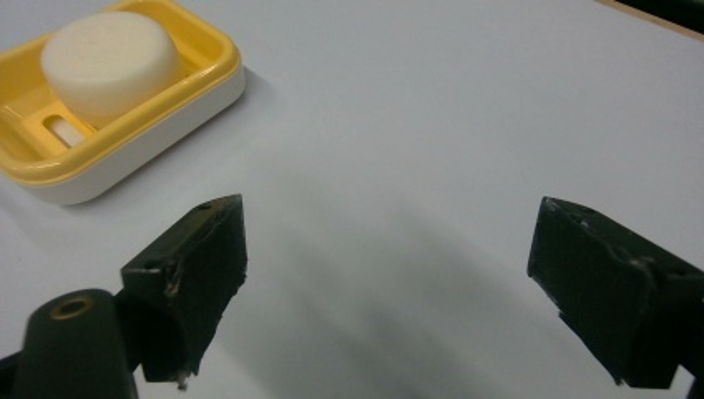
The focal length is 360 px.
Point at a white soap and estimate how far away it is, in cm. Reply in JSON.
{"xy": [110, 64], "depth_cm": 18.2}
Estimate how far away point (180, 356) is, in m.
0.066
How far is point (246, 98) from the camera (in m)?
0.242
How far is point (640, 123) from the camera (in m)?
0.259
